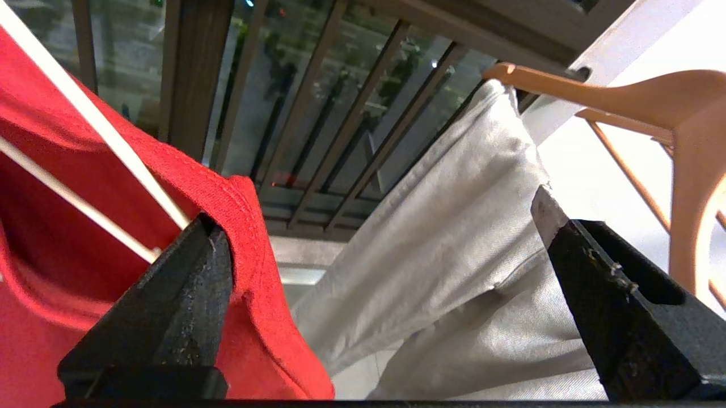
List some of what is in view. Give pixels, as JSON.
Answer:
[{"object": "grey cloth", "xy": [454, 272]}, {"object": "light-brown wooden hanger", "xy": [641, 107]}]

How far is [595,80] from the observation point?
77.8 cm

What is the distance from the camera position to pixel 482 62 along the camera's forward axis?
31.72 inches
